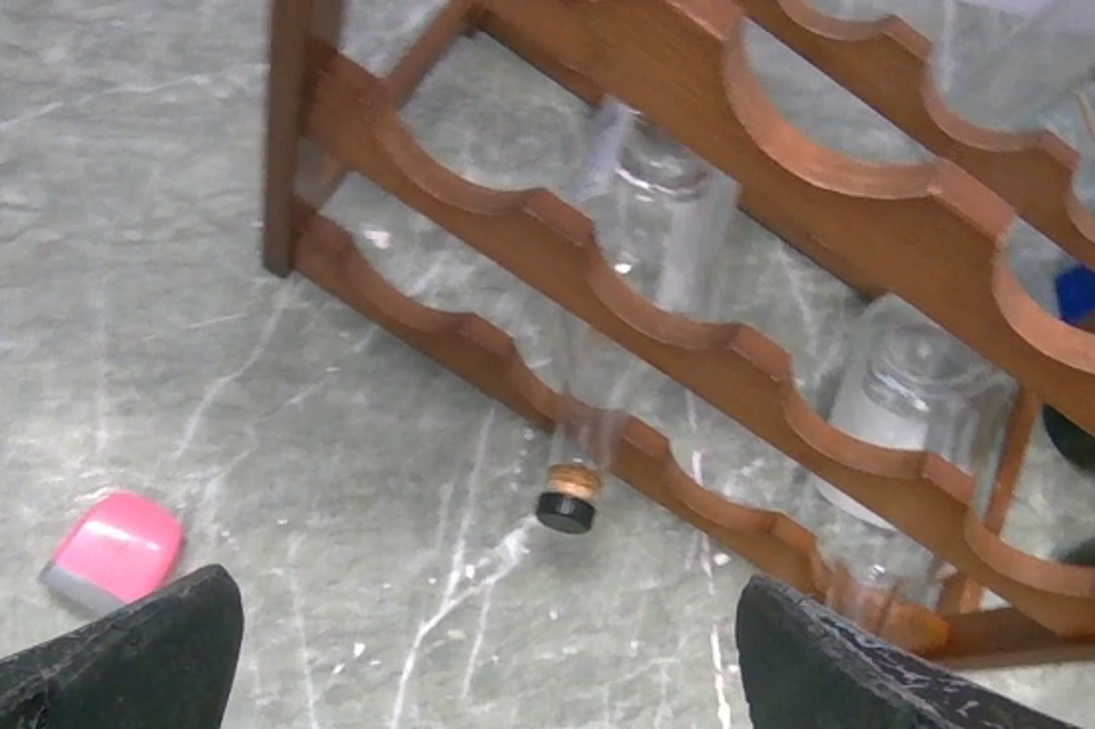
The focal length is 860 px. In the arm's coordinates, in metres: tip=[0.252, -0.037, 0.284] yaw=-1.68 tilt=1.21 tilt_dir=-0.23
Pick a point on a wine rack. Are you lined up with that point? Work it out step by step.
Wine rack: pixel (900, 228)
Going straight down, the gripper lands at: (333, 688)
Gap right in the picture ≈ 0.129 m
Gap up in the picture ≈ 0.118 m
Picture right, in the arm's axes = (cos(yaw), sin(yaw)) = (cos(-1.68), sin(-1.68)) = (-0.109, -0.994)
Picture up, in the arm's axes = (-sin(yaw), cos(yaw)) = (0.994, -0.109)
Move = gap right × picture right + gap up × picture up = 0.129 × (-0.109, -0.994) + 0.118 × (0.994, -0.109) = (0.103, -0.141) m
Target = tip + move = (0.252, -0.037) + (0.103, -0.141) = (0.355, -0.178) m
Distance to move = √(0.103² + (-0.141)²) = 0.175 m
Lined up (within 0.02 m)? 0.175 ≥ 0.02, so no
